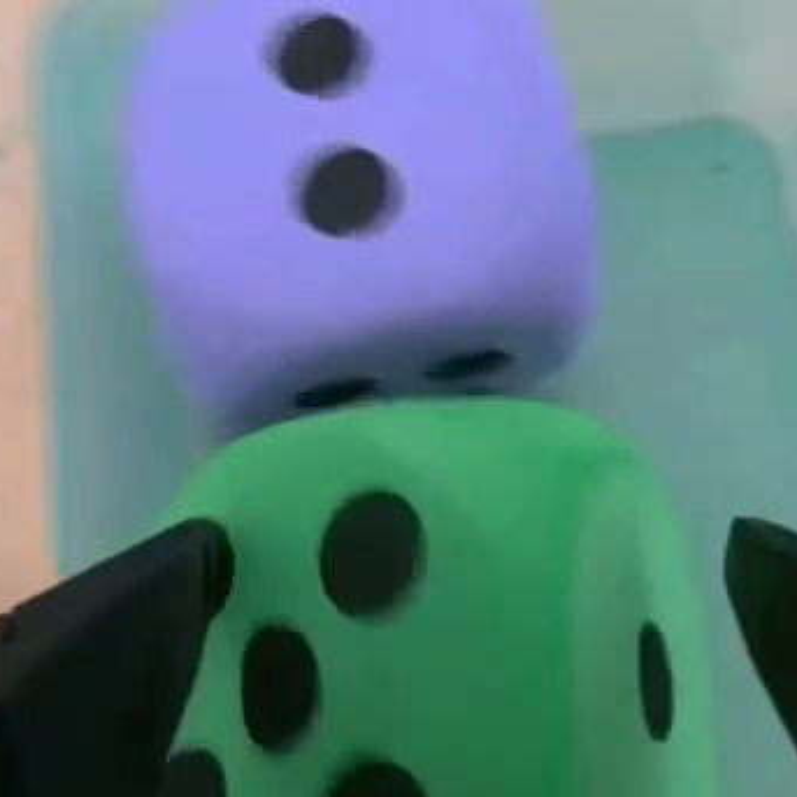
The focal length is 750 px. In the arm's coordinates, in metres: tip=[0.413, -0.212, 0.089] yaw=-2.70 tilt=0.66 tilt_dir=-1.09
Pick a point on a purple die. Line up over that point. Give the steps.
Purple die: pixel (363, 189)
Spot straight below the gripper: (471, 552)
Error right in the picture ~ -0.016 m
Error up in the picture ~ 0.058 m
Picture right, in the arm's axes = (cos(yaw), sin(yaw)) = (cos(-2.70), sin(-2.70)) = (-0.904, -0.427)
Picture up, in the arm's axes = (-sin(yaw), cos(yaw)) = (0.427, -0.904)
Move = error right * picture right + error up * picture up = -0.016 * (-0.904, -0.427) + 0.058 * (0.427, -0.904) = (0.039, -0.046) m
Target = tip + move = (0.413, -0.212) + (0.039, -0.046) = (0.452, -0.258) m
Distance to move = sqrt(0.039**2 + (-0.046)**2) = 0.060 m
Already lined up (within 0.02 m)? 0.060 >= 0.02, so no
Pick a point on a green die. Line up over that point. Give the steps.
Green die: pixel (456, 688)
Spot straight below the gripper: (471, 552)
Error right in the picture ~ -0.002 m
Error up in the picture ~ -0.019 m
Picture right, in the arm's axes = (cos(yaw), sin(yaw)) = (cos(-2.70), sin(-2.70)) = (-0.904, -0.427)
Picture up, in the arm's axes = (-sin(yaw), cos(yaw)) = (0.427, -0.904)
Move = error right * picture right + error up * picture up = -0.002 * (-0.904, -0.427) + (-0.019) * (0.427, -0.904) = (-0.006, 0.018) m
Target = tip + move = (0.413, -0.212) + (-0.006, 0.018) = (0.407, -0.194) m
Distance to move = sqrt((-0.006)**2 + 0.018**2) = 0.019 m
Already lined up (within 0.02 m)? 0.019 < 0.02, so yes
